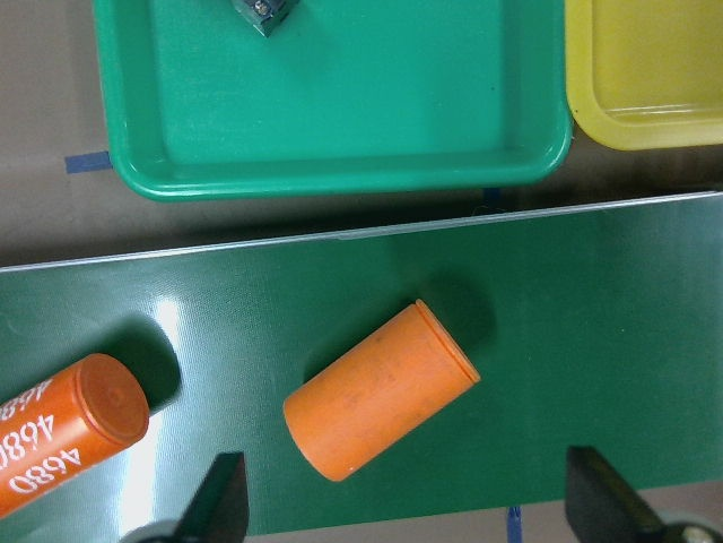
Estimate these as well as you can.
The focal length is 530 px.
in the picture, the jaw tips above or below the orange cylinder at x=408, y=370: below
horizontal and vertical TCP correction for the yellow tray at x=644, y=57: 15.1 cm right / 16.6 cm up
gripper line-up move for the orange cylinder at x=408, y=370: 0.7 cm right / 0.7 cm up
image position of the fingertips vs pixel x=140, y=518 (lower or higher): higher
